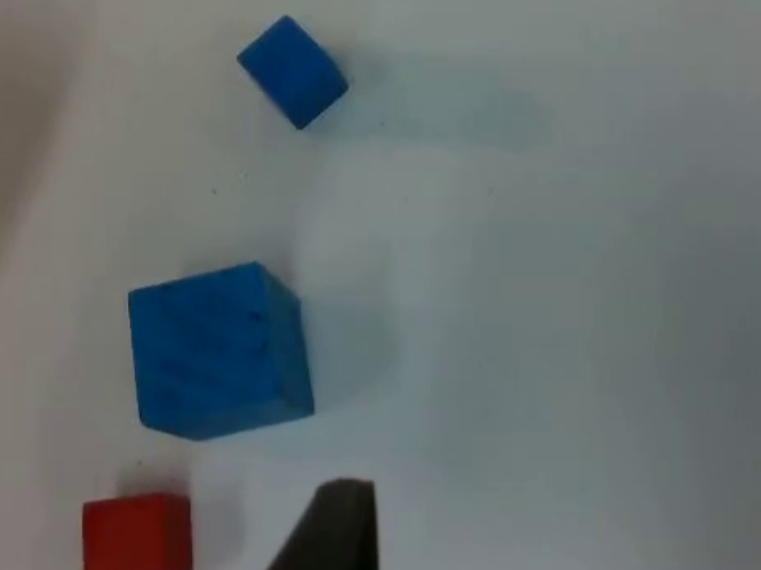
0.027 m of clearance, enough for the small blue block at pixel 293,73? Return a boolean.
false
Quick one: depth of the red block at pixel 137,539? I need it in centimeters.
Looks like 35.2 cm.
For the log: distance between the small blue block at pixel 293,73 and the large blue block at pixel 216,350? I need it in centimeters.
About 12.0 cm, straight-line.
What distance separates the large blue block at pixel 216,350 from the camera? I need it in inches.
Roughly 13.6 in from the viewpoint.
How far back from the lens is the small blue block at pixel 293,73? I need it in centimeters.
39.8 cm from the camera.
